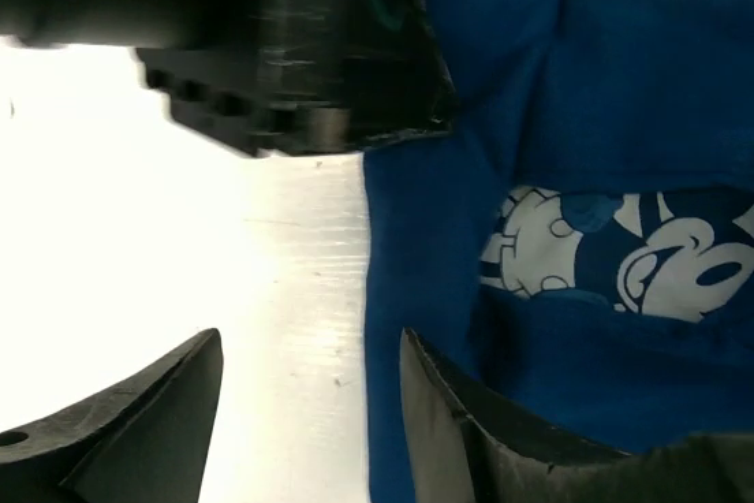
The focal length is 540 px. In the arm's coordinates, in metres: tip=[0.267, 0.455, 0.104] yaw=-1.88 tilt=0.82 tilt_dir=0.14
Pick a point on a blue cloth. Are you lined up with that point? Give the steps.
Blue cloth: at (600, 67)
Where the gripper would land if it went straight down: (377, 310)
Offset right in the picture ≈ 0.069 m
Offset up in the picture ≈ 0.084 m
Picture right, in the arm's axes = (cos(yaw), sin(yaw)) = (cos(-1.88), sin(-1.88)) = (-0.304, -0.953)
Picture up, in the arm's axes = (-sin(yaw), cos(yaw)) = (0.953, -0.304)
Move = offset right * picture right + offset up * picture up = 0.069 * (-0.304, -0.953) + 0.084 * (0.953, -0.304) = (0.059, -0.091) m
Goal = tip + move = (0.267, 0.455) + (0.059, -0.091) = (0.326, 0.364) m
Distance to move = sqrt(0.059^2 + (-0.091)^2) = 0.108 m
Lined up (within 0.02 m)? 0.108 >= 0.02, so no
